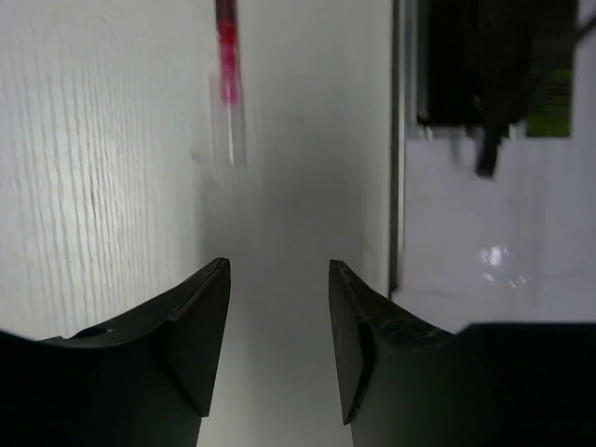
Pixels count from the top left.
Q1. Tell me the distance from the camera to the red pen seen at (225, 75).
A1. ~0.181 m

Q2. What's the distance to point (31, 162) from the camera position?
A2. ~0.165 m

Q3. Depth estimate for point (513, 267), please.
A3. ~0.244 m

Q4. Give me the depth of point (162, 173).
A4. ~0.180 m

Q5. Which of point (550, 25) and point (19, 304) is the camera farther from?
A5. point (550, 25)

Q6. Where along the depth axis is point (501, 297), counting from the camera?
A6. ~0.245 m

